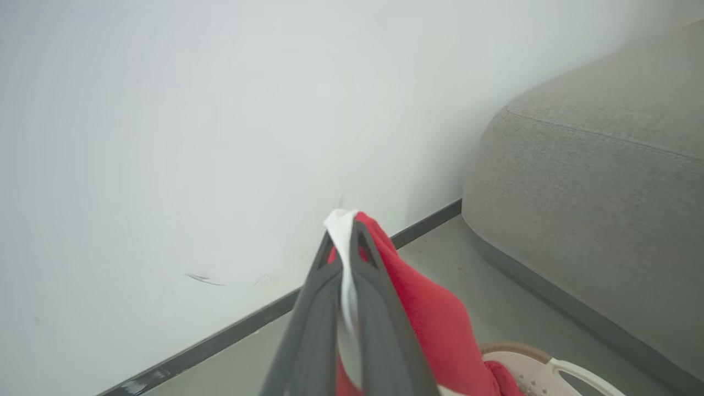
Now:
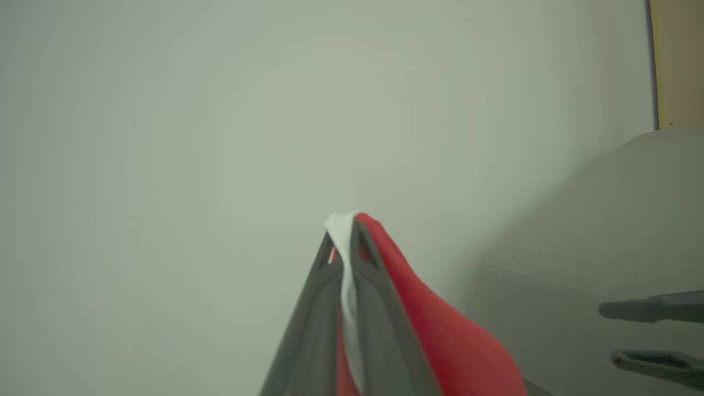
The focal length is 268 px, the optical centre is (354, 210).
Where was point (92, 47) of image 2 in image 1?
out of view
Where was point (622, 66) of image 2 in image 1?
out of view
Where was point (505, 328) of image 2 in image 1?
[511, 190]
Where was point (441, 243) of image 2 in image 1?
[449, 84]
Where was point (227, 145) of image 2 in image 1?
out of view
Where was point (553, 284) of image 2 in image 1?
[607, 130]
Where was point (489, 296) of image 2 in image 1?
[502, 150]
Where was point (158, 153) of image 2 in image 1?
out of view
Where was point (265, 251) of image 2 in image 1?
[179, 26]
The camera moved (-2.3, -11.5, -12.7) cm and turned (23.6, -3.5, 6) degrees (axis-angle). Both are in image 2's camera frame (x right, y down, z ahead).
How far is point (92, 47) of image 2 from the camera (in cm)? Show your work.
In image 1: out of view, so can't triangulate
Depth by eye ≈ 30.5 cm
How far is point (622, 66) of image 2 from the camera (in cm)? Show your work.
In image 1: out of view, so can't triangulate
Depth by eye ≈ 96.1 cm
